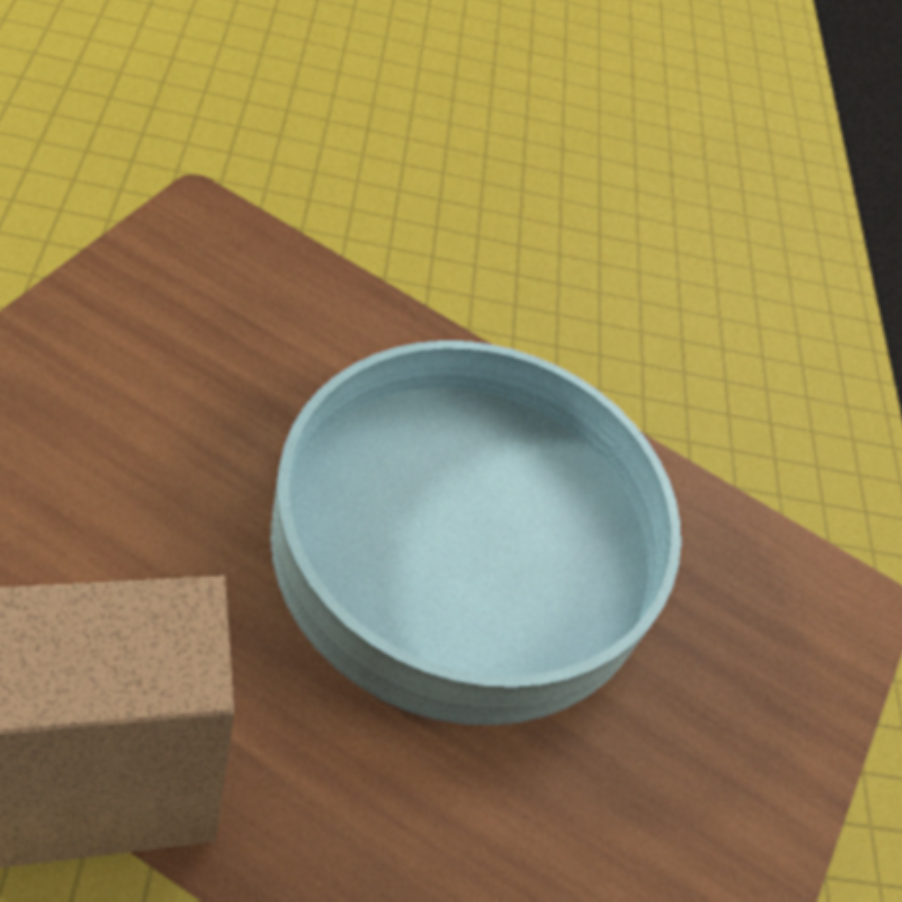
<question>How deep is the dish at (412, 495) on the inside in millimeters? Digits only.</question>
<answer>23</answer>
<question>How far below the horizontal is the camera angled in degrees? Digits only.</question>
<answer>52</answer>
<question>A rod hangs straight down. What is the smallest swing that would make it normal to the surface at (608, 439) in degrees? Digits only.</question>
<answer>90</answer>
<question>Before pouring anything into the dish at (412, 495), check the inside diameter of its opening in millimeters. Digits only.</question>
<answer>129</answer>
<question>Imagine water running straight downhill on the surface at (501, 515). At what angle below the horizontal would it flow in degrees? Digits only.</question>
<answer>0</answer>
